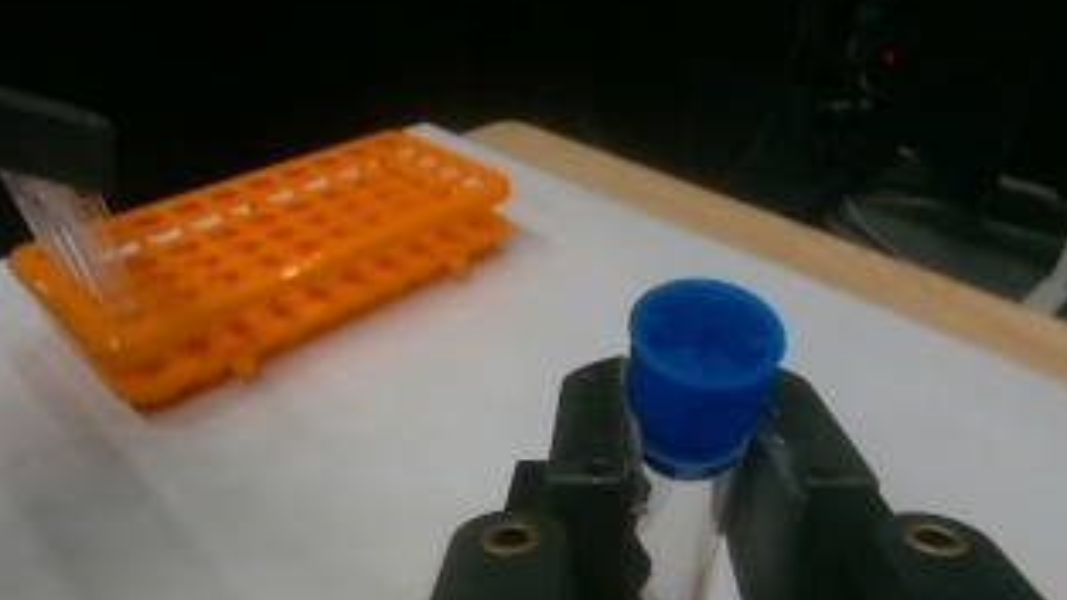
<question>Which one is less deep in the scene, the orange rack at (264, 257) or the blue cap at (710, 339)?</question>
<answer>the blue cap</answer>
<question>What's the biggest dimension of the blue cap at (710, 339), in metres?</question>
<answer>about 0.02 m</answer>
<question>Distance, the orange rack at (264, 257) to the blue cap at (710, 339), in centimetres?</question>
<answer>about 36 cm</answer>
